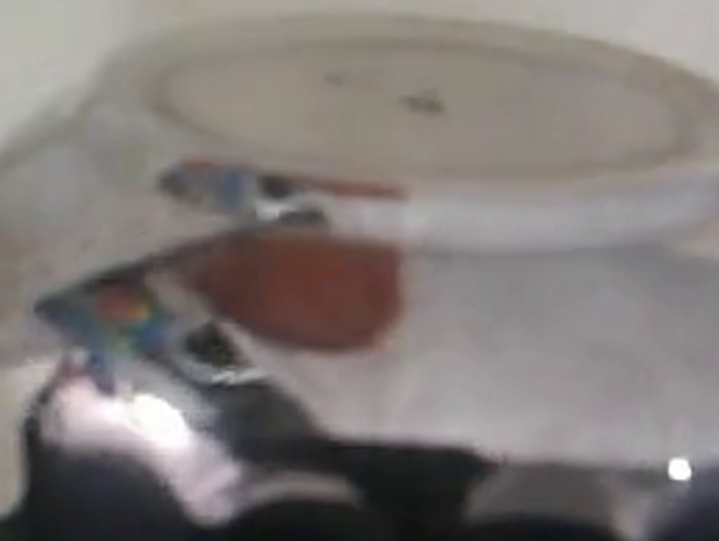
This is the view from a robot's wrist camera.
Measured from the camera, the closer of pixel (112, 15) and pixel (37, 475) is pixel (37, 475).
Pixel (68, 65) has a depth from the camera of 0.174 m.
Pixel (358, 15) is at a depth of 0.181 m.
